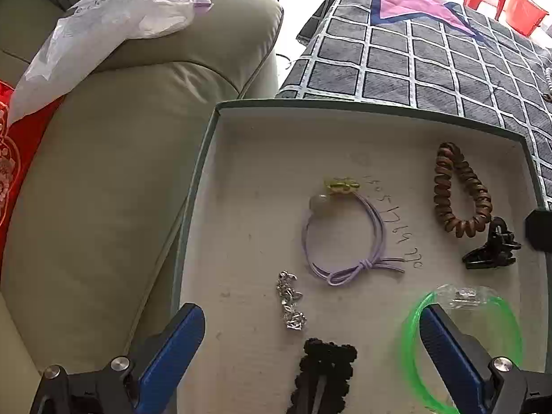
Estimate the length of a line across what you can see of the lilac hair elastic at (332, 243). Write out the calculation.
Real size ≈ 4.9 cm
Endpoints: (305, 258), (381, 218)
Size in pixels = sqrt((381 - 305)^2 + (258 - 218)^2) = 86 px
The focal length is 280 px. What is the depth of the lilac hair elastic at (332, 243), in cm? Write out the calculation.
Depth = focal length * real size / size in pixels = 280 * 4.9 / 86 = 16.0 cm
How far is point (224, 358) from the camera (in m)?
0.133
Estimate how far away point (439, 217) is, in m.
0.156
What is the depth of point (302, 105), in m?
0.150
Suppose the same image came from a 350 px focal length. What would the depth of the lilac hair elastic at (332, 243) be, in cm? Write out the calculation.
Depth = focal length * real size / size in pixels = 350 * 4.9 / 86 = 19.9 cm
